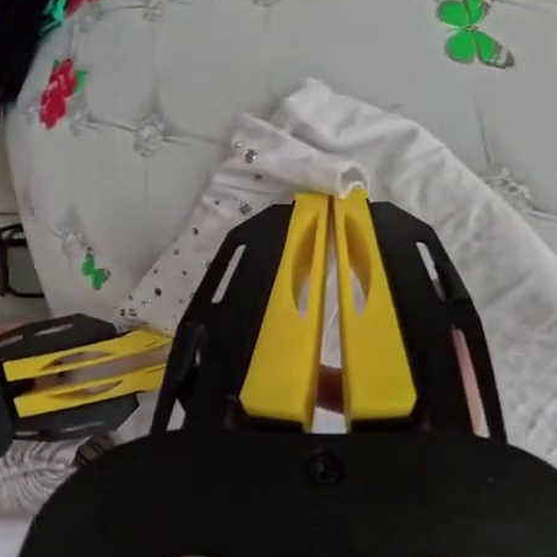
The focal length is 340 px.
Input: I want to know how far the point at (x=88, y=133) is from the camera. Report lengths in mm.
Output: 335 millimetres
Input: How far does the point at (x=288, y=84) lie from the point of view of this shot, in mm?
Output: 216 millimetres
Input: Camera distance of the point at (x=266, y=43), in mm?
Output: 219 millimetres
